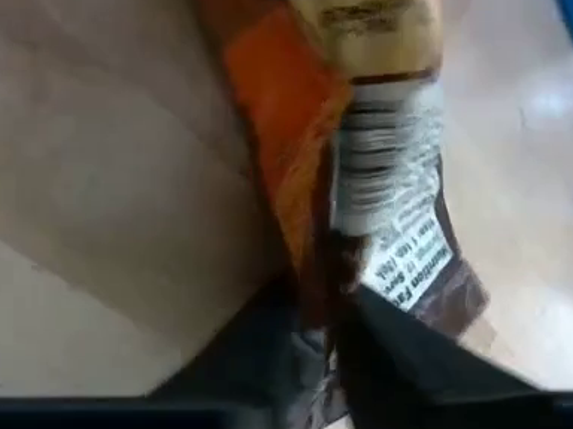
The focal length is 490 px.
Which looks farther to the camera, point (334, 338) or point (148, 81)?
point (334, 338)

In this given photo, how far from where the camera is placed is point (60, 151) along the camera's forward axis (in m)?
0.071

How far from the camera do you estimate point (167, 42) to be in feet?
0.258

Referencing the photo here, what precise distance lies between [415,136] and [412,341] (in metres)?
0.033

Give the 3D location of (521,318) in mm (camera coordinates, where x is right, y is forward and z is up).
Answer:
(75, 157, -33)

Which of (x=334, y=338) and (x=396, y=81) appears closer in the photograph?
(x=396, y=81)

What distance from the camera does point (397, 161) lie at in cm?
8.3

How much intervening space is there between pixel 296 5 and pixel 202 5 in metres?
0.019

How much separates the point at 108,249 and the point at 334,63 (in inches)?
1.80

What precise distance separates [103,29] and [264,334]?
53 mm

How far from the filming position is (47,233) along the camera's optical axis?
2.80 inches

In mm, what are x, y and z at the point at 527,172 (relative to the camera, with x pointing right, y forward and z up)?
(73, 149, 13)

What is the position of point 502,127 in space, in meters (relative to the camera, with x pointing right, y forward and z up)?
(0.061, 0.138, 0.025)

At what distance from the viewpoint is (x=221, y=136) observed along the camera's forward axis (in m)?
0.087

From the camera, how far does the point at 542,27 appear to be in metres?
0.145

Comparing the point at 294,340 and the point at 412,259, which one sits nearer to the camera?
the point at 294,340

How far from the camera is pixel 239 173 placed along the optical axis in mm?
90

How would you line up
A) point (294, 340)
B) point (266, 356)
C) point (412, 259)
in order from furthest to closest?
point (412, 259), point (294, 340), point (266, 356)

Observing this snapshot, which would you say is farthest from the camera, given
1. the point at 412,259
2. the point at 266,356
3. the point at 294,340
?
the point at 412,259

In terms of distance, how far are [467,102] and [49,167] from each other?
10.2cm

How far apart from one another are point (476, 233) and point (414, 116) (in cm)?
7.0

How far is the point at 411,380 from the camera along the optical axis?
0.203 ft

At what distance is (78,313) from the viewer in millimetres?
75
